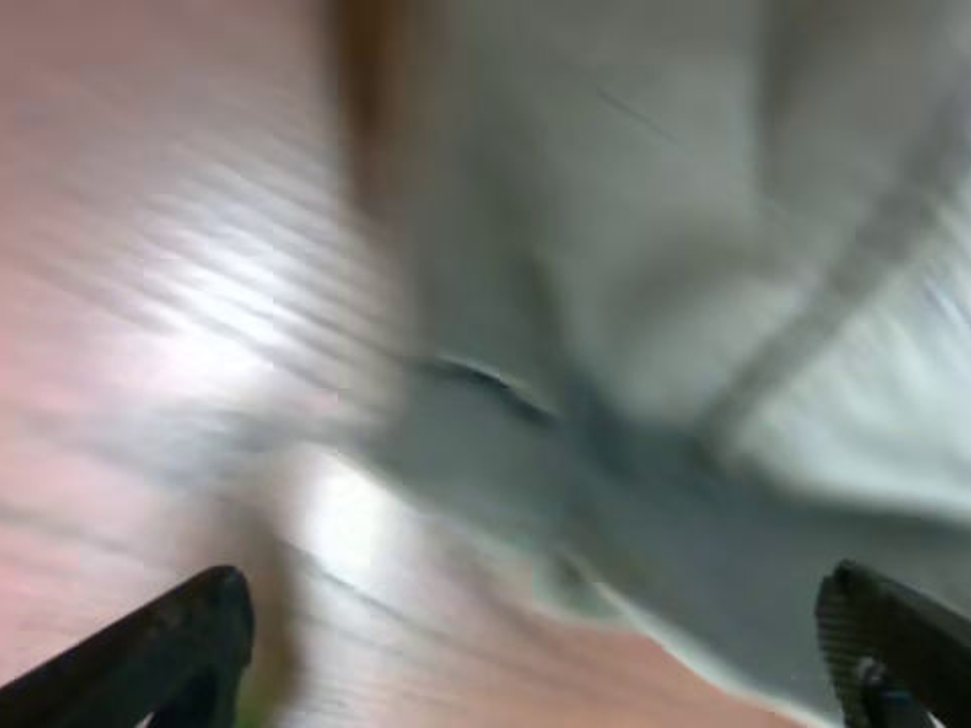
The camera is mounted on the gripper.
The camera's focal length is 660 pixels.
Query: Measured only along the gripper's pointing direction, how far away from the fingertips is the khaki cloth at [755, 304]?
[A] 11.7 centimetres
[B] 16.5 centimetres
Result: A
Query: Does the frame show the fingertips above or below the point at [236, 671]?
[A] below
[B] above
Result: B
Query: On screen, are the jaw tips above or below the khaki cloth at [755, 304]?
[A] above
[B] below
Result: B
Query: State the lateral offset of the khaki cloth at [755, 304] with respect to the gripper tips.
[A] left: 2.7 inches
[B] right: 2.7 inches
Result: B
